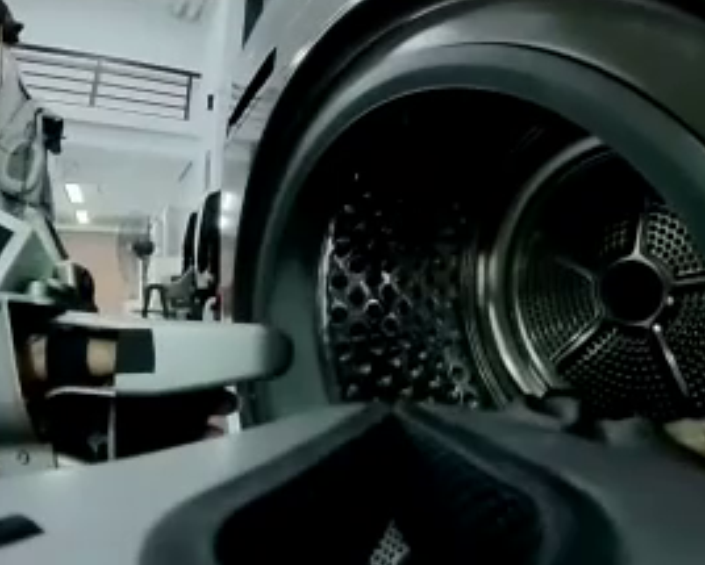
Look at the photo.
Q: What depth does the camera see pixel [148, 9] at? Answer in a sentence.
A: It's 4.480 m away.
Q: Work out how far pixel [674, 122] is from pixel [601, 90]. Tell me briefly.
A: 0.030 m
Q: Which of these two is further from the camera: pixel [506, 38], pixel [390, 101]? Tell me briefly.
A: Pixel [390, 101], I'd say.
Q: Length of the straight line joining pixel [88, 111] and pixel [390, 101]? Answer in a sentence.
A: The distance is about 5.400 m.
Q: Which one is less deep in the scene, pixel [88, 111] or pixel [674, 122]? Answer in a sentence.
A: Pixel [674, 122] is in front.
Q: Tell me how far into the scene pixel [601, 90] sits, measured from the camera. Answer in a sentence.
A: It's about 0.115 m away.
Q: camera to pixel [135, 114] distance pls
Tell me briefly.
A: Estimated at 4.372 m.
